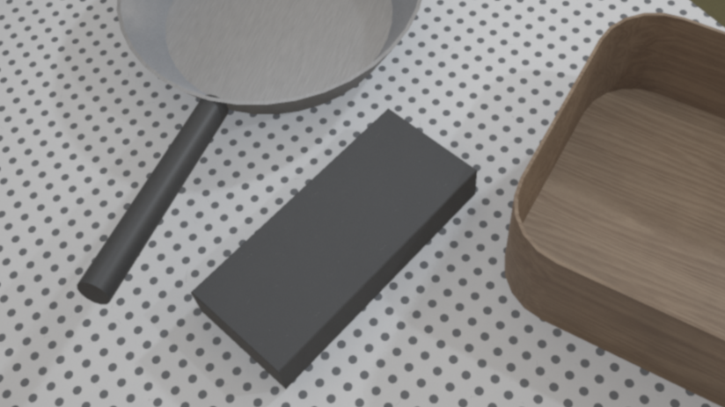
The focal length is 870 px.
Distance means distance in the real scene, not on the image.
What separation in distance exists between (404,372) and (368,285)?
6.0 centimetres

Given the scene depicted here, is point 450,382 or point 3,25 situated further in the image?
point 3,25

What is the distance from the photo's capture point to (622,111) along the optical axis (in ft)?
2.091

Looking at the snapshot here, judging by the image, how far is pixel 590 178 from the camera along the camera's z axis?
611mm

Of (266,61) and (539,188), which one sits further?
(266,61)

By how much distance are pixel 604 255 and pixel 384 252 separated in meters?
0.148

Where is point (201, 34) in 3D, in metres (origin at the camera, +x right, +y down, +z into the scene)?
(-0.130, -0.137, 0.702)

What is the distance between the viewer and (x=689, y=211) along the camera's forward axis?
592 mm

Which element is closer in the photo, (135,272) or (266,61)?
(135,272)

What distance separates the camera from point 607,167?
61.4 centimetres

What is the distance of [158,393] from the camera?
1.831ft

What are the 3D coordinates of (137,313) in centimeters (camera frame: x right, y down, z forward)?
(-15.2, 7.4, 58.7)

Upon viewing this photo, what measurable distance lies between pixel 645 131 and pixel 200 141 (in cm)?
31.8

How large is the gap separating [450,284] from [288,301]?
0.111 meters

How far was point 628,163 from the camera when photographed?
24.20 inches

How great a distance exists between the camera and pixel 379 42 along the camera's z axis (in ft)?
2.248

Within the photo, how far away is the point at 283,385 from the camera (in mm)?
547
